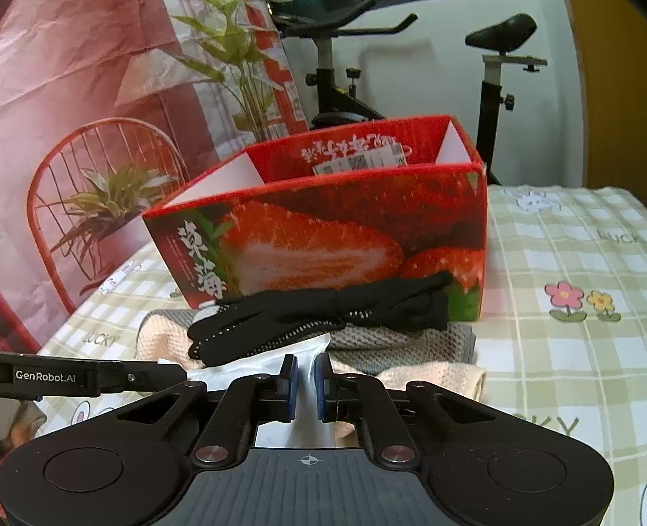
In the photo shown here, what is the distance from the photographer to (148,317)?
23.7 centimetres

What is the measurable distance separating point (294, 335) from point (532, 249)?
0.269m

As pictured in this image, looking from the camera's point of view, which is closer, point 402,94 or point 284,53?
point 284,53

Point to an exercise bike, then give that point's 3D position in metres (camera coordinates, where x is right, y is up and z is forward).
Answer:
(494, 72), at (0.507, 0.568, 0.705)

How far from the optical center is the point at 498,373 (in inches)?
7.31

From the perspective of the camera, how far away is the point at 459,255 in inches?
8.05

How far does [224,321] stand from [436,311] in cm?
14.9

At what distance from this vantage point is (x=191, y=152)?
0.730 m

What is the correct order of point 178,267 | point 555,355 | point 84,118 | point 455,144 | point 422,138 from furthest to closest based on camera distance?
point 84,118, point 422,138, point 178,267, point 455,144, point 555,355

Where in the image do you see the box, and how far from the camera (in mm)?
[342, 241], 228 mm

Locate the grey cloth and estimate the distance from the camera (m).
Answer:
[405,343], 0.205 m

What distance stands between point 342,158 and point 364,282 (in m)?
0.234

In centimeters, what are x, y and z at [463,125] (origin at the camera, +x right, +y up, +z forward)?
(55.9, 55.4, 108.5)

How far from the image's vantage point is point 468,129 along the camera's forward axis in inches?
42.79

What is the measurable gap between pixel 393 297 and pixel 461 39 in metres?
1.211

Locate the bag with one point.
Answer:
(253, 366)

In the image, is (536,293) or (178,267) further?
(178,267)

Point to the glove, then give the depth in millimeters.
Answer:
(316, 317), 220 millimeters

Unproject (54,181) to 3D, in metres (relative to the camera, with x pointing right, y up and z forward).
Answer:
(-0.542, 0.183, 0.453)

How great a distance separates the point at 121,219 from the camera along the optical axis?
1.973 ft

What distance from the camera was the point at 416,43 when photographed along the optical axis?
3.259 ft

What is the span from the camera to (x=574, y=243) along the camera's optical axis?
276mm
